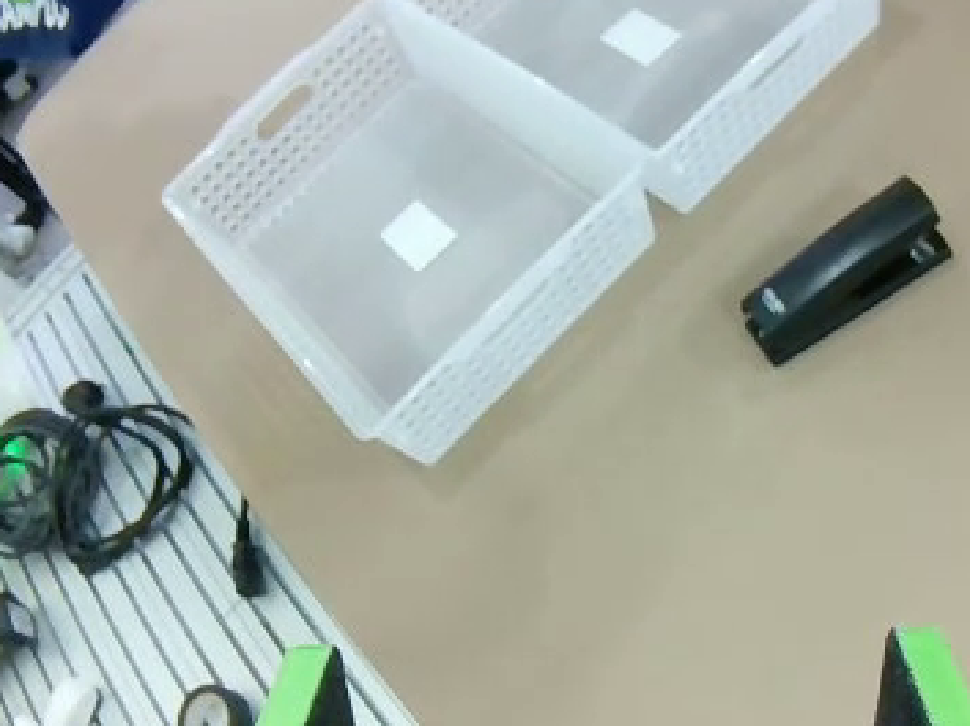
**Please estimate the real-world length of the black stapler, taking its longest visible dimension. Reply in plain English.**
At full length, the black stapler measures close to 0.115 metres.

